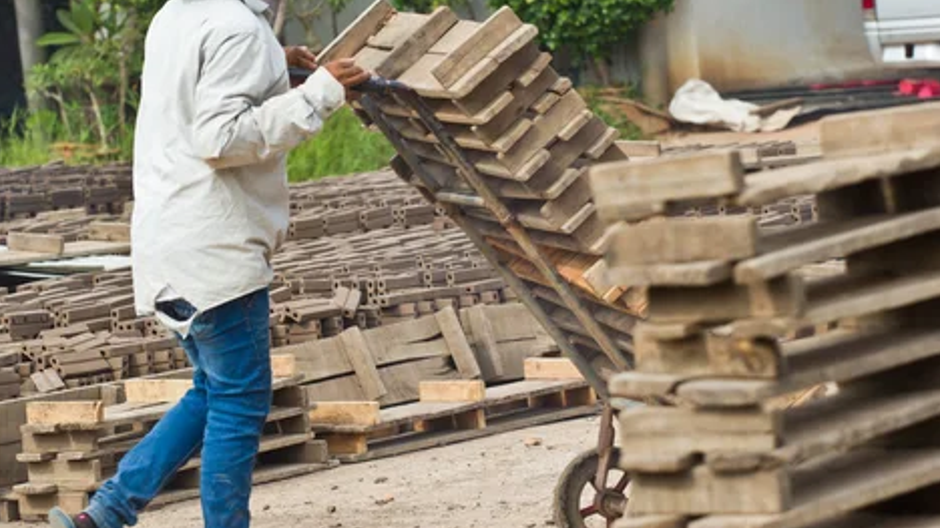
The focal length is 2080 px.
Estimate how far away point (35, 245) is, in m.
12.266
